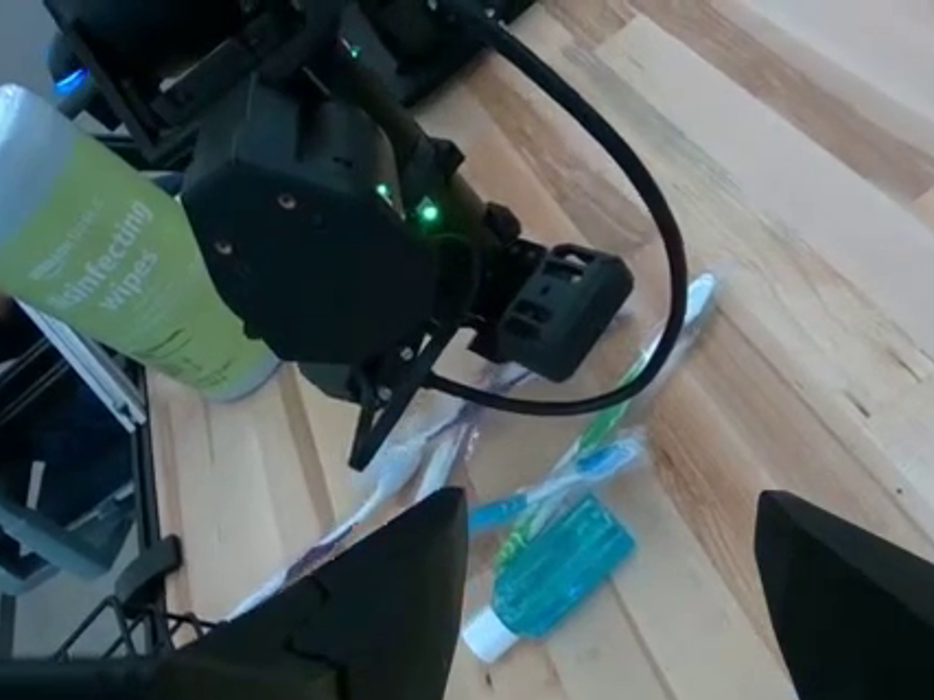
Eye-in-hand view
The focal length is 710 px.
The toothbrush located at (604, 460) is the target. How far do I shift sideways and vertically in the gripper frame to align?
0.7in to the right and 3.8in down.
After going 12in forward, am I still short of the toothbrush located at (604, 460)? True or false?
False.
